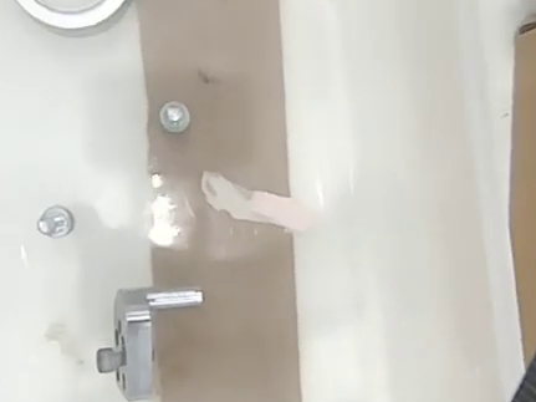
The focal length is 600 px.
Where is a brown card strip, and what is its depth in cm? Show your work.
Location: (219, 23)
Edge pixels: (151, 171), (287, 162)
Size in the image = √((287 − 151)² + (171 − 162)²) = 136 px
Real size ≈ 5.8 cm
Distance = focal length × real size / size in the image = 600 × 5.8 / 136 = 25.6 cm
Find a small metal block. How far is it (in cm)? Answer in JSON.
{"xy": [136, 361], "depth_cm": 25.2}
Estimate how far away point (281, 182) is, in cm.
25.8
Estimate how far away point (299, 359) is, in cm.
26.9
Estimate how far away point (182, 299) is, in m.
0.255
